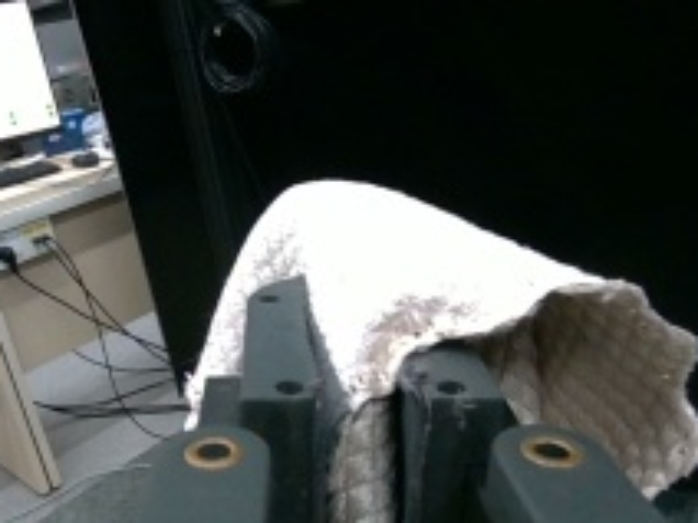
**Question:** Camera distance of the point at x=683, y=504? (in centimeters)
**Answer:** 130

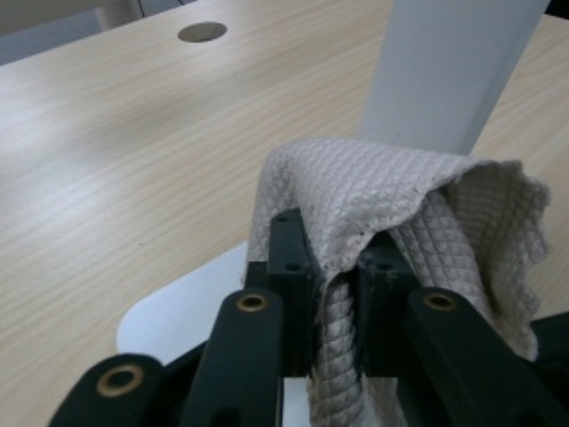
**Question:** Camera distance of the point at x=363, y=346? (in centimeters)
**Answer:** 8

